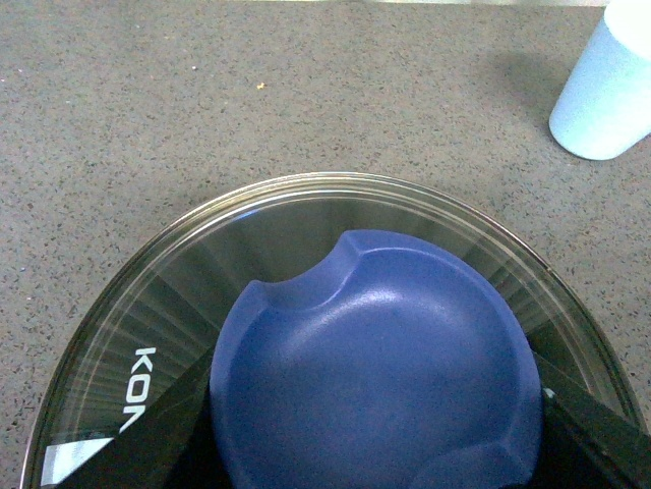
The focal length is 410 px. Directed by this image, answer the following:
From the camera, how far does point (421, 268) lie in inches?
3.41

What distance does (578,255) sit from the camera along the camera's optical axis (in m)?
0.253

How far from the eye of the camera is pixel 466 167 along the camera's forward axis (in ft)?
0.924

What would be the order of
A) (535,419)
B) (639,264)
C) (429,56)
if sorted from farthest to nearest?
1. (429,56)
2. (639,264)
3. (535,419)

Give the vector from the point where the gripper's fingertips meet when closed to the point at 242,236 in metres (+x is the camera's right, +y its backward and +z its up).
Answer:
(-0.038, -0.045, 0.026)

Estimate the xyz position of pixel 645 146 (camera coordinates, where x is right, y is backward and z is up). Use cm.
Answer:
(24.5, -30.7, 8.0)

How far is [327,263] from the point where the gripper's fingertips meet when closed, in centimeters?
2.4

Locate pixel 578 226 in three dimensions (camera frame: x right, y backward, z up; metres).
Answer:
(0.167, -0.264, 0.016)

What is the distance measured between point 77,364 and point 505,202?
253 mm

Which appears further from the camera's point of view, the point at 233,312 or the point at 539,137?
the point at 539,137

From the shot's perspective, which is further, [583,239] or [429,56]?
[429,56]

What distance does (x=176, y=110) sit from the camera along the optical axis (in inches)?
11.49

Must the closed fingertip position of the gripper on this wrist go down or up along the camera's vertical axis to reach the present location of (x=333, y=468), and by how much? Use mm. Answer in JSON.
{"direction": "down", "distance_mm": 19}

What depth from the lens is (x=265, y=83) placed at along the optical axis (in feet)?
1.023

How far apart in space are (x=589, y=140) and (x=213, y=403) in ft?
1.018

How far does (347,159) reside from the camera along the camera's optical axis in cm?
27.7

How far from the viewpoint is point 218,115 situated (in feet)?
0.957

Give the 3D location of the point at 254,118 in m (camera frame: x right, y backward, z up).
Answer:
(-0.050, -0.292, 0.095)

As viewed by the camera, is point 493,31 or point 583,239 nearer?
point 583,239

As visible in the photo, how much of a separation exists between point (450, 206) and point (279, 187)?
2.61 inches

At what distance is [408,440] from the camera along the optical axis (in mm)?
77

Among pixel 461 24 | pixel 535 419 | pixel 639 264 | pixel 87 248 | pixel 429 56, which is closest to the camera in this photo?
pixel 535 419

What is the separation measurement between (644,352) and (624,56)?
0.170 meters

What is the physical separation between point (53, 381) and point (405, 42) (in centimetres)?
35.5

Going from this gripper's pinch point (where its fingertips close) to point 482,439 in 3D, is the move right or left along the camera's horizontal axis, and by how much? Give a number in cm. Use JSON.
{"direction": "right", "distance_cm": 2.0}

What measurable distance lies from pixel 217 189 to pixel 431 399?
0.210m

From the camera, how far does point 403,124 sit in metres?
0.299
